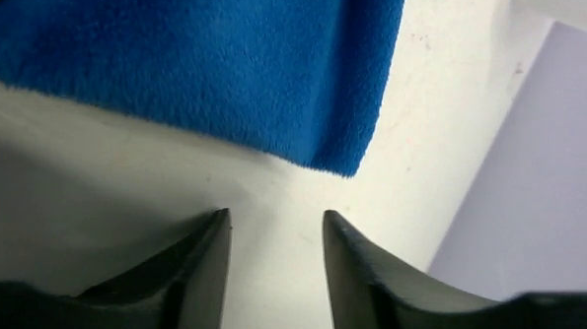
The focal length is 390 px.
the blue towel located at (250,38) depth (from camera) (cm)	10.6
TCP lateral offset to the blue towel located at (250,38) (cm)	left 0.7
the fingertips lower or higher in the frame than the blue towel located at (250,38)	lower
